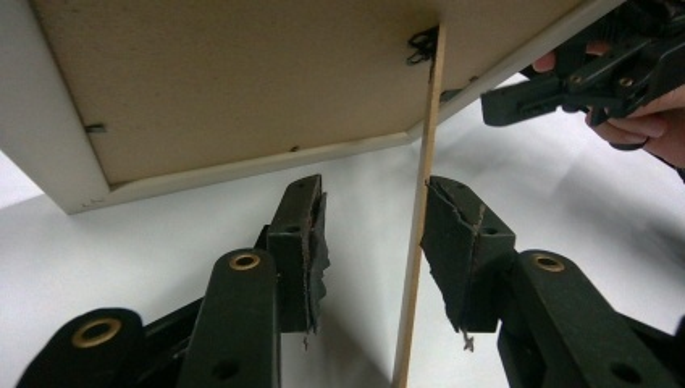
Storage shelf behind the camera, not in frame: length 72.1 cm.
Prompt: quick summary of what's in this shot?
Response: A black two-jaw gripper is at a thin wooden strip next to the brown back of a pale-edged frame on a white surface, with a hand and another black gripper at the upper right.

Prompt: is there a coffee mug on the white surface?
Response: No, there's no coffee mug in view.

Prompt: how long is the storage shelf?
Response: The storage shelf is 72.1 cm long.

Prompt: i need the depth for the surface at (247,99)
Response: roughly 14.5 cm

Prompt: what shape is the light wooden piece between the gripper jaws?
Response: It's a long, thin, straight strip.

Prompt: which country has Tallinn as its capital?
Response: Tallinn is the capital of Estonia.

